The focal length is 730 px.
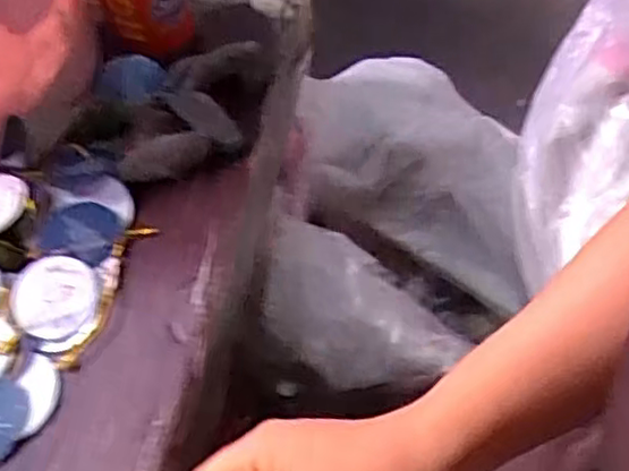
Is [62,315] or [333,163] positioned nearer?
[62,315]

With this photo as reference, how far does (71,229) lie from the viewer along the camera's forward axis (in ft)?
1.64

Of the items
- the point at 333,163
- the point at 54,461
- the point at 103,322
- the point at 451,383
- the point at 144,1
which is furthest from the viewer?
the point at 333,163

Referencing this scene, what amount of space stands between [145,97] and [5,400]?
23.0 centimetres

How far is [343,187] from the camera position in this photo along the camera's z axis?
0.72 metres

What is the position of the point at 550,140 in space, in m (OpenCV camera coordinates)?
(0.219, -0.089, 0.669)

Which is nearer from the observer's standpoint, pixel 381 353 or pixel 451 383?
pixel 451 383

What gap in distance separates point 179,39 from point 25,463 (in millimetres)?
329

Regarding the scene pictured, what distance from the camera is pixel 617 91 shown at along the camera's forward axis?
2.089 ft

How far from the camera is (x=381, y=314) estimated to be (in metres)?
0.55

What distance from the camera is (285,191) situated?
640 millimetres

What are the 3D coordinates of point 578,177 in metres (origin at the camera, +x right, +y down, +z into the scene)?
(0.230, -0.052, 0.628)

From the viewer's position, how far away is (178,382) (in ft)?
1.46

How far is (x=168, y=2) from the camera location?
569 millimetres

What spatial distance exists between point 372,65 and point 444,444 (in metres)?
0.60

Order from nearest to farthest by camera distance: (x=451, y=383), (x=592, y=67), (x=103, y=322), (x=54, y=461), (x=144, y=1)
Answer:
(x=451, y=383) < (x=54, y=461) < (x=103, y=322) < (x=144, y=1) < (x=592, y=67)

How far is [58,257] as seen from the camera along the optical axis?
1.591 feet

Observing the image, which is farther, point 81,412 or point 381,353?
point 381,353

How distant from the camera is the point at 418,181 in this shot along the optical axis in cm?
73.5

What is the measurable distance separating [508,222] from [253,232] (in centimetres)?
30.8

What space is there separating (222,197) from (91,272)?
0.10 metres

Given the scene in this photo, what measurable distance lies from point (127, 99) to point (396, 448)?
1.124ft

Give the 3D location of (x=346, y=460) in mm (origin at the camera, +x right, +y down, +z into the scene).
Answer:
(15, 101, 344)
